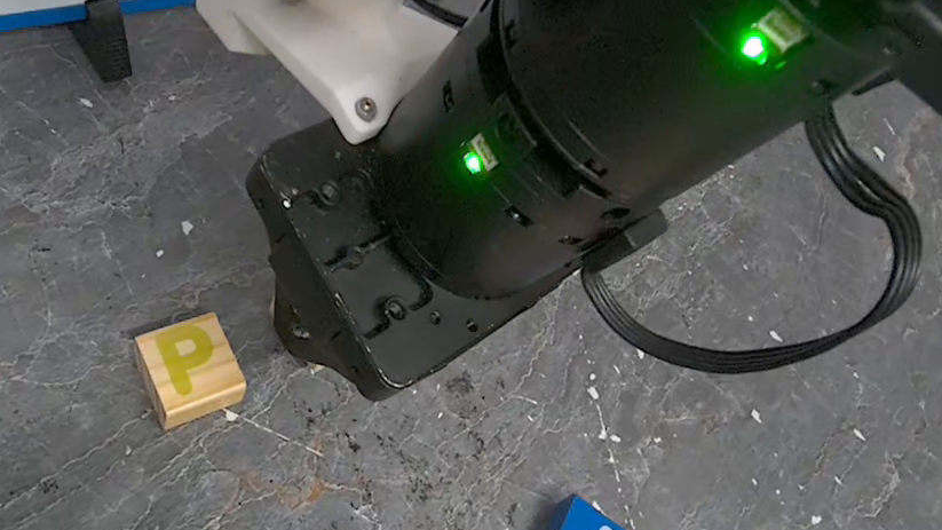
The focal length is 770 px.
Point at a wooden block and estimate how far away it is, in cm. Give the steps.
Location: (195, 380)
Edge pixels: (174, 324), (207, 413)
Size in the image = √((207 − 174)² + (413 − 324)²) = 95 px
Real size ≈ 3.2 cm
Depth = focal length × real size / size in the image = 770 × 3.2 / 95 = 25.9 cm
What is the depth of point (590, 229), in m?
0.164
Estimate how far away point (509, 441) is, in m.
0.307
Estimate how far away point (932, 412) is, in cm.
39.0
